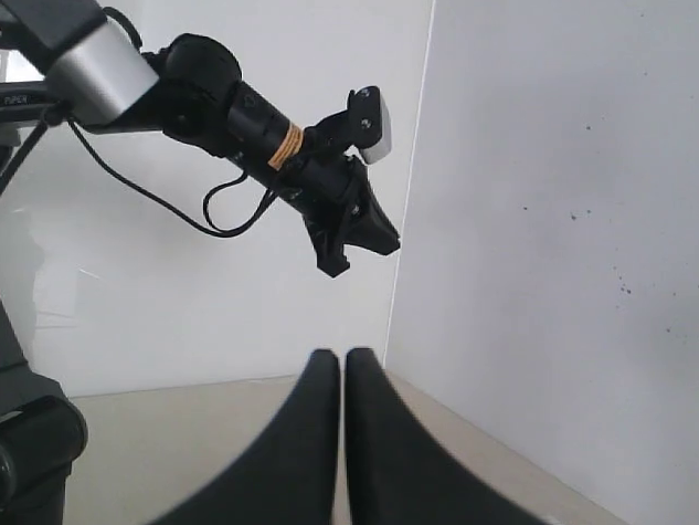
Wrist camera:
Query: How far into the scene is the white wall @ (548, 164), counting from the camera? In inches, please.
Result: 36.2 inches
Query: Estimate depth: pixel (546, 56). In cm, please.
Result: 92.9 centimeters
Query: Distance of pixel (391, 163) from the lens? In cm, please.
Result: 118.3 centimeters
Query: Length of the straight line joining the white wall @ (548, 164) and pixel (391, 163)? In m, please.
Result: 0.363 meters
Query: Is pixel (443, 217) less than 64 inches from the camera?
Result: Yep
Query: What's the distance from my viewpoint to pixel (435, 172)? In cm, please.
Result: 114.7 centimeters
